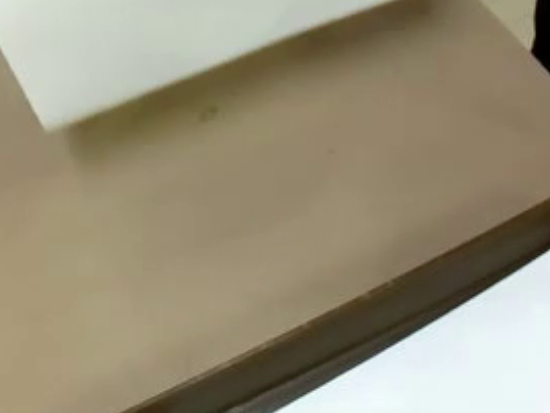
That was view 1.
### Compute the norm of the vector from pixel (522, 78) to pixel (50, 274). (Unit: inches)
approx. 14.7 inches

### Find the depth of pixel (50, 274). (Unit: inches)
approx. 19.4 inches

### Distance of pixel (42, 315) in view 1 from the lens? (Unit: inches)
approx. 18.8 inches

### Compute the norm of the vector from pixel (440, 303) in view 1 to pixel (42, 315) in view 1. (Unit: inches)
approx. 10.3 inches

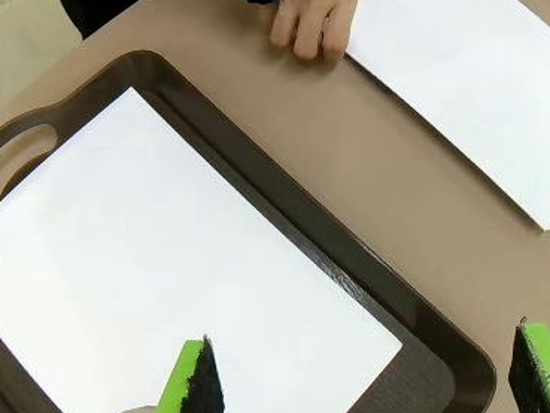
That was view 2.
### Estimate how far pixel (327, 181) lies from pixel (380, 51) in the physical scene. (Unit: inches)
approx. 5.5 inches

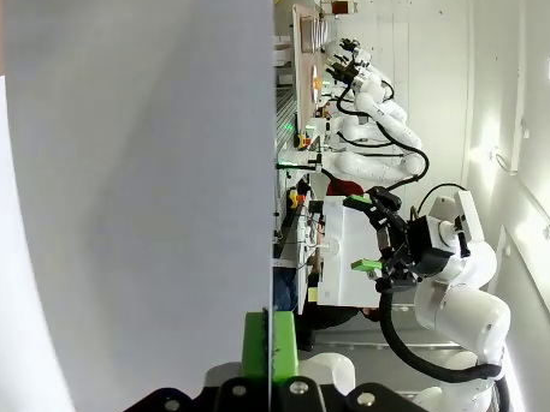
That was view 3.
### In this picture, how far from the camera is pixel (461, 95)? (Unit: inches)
approx. 181.2 inches

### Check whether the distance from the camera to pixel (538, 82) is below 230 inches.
yes

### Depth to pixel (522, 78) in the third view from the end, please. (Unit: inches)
approx. 20.9 inches

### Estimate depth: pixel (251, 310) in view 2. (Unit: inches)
approx. 15.1 inches

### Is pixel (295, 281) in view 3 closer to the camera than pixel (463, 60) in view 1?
no

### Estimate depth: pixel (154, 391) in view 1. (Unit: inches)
approx. 17.4 inches

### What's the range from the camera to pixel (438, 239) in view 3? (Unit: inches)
approx. 23.1 inches

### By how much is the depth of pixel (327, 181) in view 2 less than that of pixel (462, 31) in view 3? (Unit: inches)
155.7 inches

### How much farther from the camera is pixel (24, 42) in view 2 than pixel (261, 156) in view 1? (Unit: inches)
35.8 inches

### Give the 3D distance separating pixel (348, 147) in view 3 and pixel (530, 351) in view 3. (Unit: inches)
approx. 96.9 inches

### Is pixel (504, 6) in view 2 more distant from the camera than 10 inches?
yes

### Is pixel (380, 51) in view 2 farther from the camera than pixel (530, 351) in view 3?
no

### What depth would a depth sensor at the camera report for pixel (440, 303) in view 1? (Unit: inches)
approx. 17.4 inches

